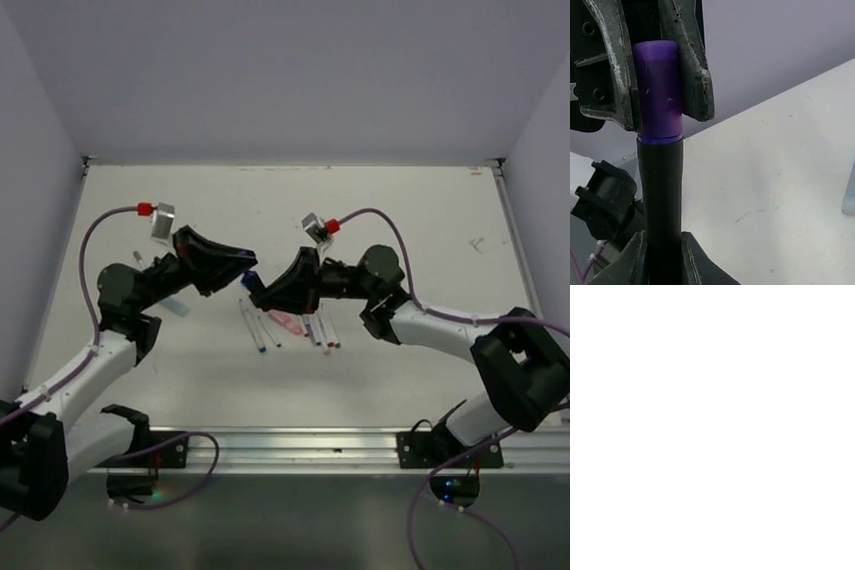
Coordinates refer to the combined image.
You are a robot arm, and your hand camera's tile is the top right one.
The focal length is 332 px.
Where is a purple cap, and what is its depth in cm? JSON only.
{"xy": [658, 90], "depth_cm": 10.1}
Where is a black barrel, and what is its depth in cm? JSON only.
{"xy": [662, 220], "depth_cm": 11.7}
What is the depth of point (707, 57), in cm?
61.3
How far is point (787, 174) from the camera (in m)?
0.469
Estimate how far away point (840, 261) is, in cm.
34.6
